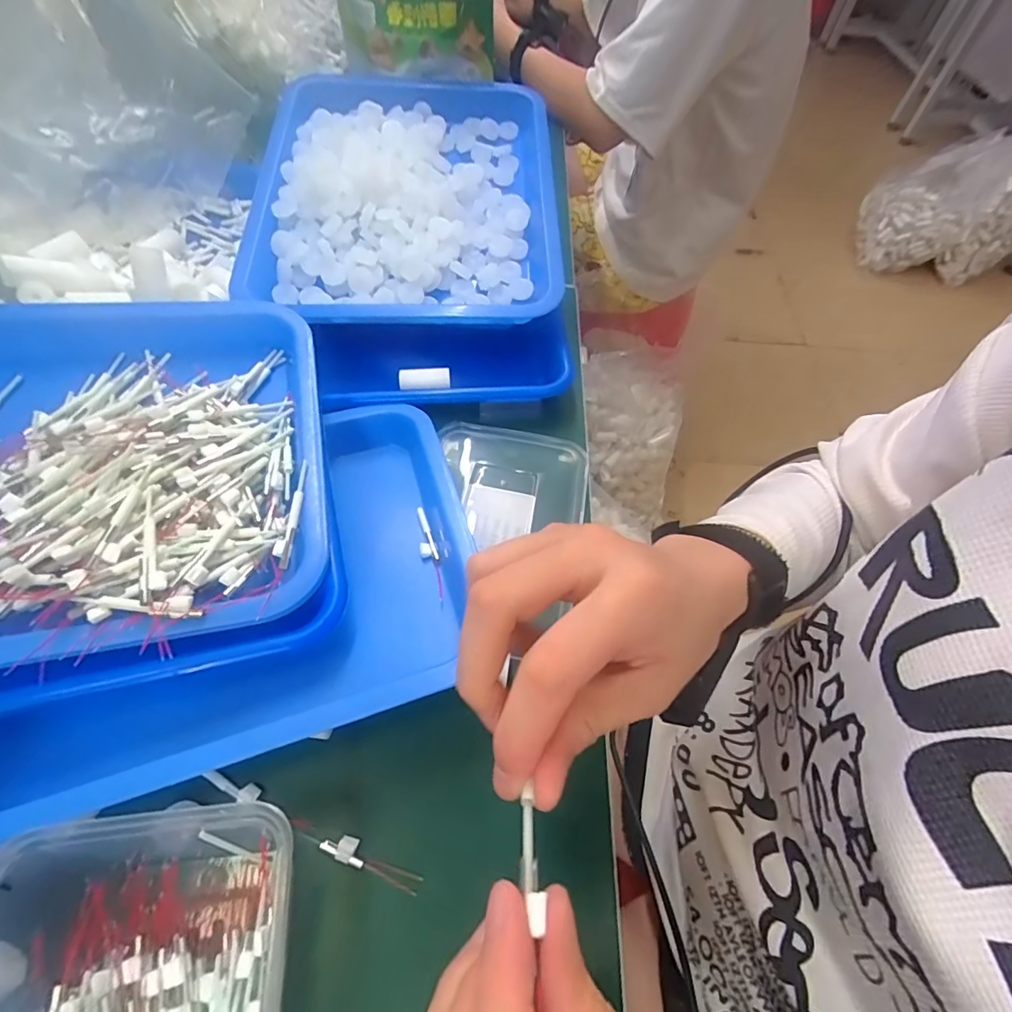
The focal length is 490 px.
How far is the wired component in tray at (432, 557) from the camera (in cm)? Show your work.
Endpoints: (416, 509), (444, 599)
Actual size ≈ 5.9 cm
Size in the image = √((444 - 416)² + (599 - 509)²) = 94 px
Depth = focal length × actual size / size in the image = 490 × 5.9 / 94 = 30.8 cm
